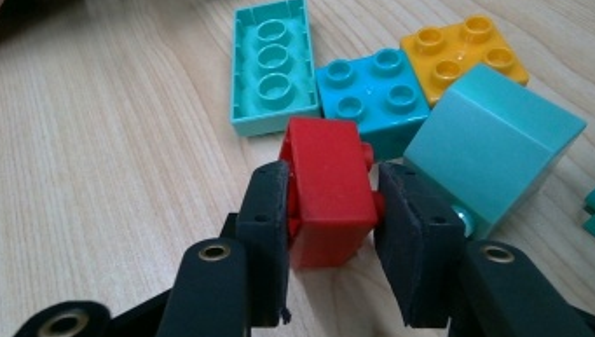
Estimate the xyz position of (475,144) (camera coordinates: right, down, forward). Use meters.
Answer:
(0.046, -0.006, 0.098)

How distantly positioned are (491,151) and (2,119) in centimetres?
20.9

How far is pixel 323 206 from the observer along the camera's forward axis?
8.3 cm

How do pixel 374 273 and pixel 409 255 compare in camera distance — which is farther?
pixel 374 273

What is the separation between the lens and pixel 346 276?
11.2 cm

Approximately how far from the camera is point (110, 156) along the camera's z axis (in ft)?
0.51

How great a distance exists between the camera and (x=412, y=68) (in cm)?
12.6

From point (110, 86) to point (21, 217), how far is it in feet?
0.23

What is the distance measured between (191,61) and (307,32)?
0.06 metres

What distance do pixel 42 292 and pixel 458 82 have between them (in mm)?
148

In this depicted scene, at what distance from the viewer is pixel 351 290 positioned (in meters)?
0.11

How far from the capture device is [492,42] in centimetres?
12.4

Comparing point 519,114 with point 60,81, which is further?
point 60,81

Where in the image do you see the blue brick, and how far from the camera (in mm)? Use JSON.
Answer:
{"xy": [372, 91], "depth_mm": 123}

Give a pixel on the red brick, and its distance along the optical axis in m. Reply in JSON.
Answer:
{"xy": [327, 189], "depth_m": 0.086}

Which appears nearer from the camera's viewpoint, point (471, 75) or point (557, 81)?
point (471, 75)

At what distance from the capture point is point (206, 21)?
19.2cm

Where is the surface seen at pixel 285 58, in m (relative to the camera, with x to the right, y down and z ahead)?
(-0.005, -0.043, 0.149)

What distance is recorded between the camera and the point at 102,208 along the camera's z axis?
143 millimetres
